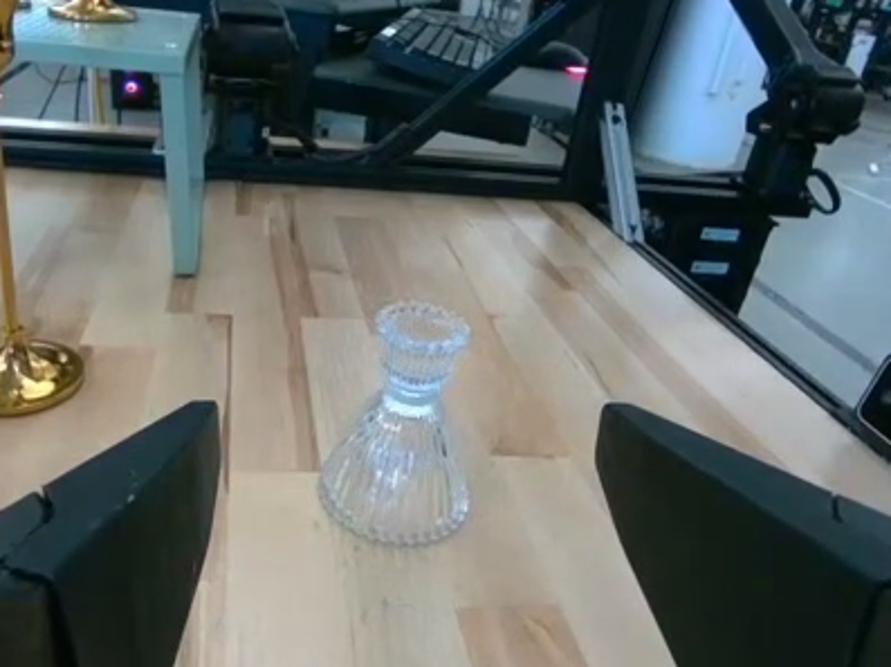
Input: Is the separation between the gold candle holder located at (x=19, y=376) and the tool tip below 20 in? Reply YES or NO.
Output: YES.
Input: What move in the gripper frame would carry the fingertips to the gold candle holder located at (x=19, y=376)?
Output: Left by 6.8 in; down by 3.9 in; forward by 8.9 in.
